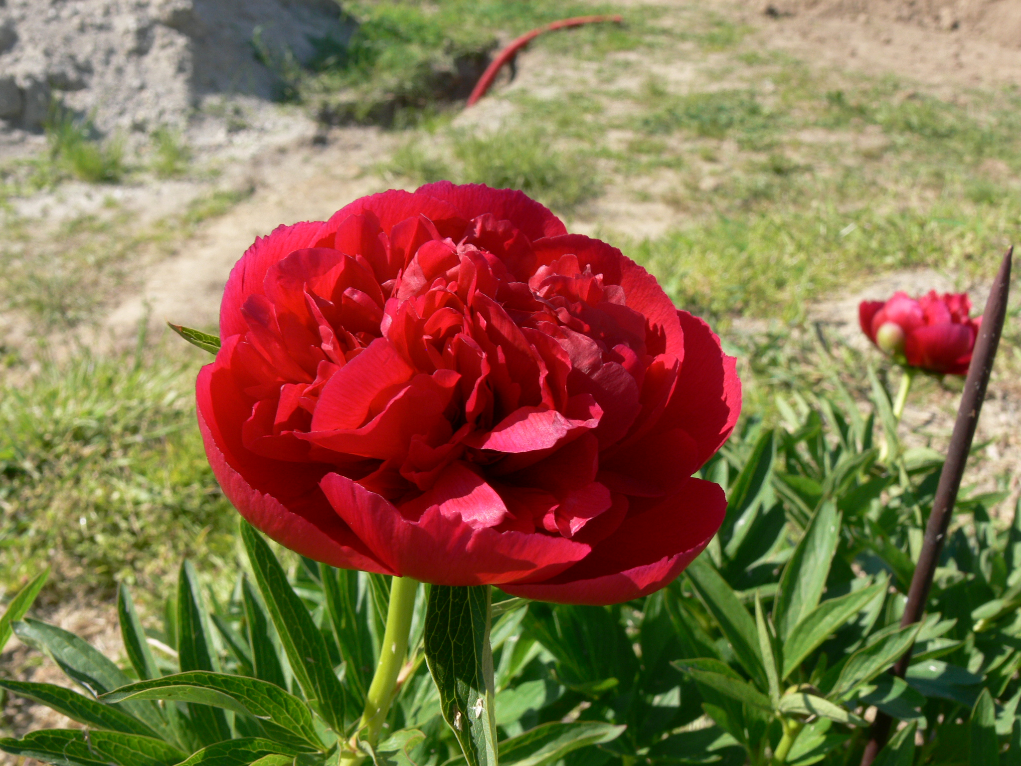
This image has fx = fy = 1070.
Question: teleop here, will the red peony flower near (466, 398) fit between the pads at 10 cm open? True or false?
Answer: false

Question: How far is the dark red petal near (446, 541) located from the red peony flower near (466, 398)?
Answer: 4.3 cm

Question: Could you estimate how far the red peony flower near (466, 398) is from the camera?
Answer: 28.0 cm

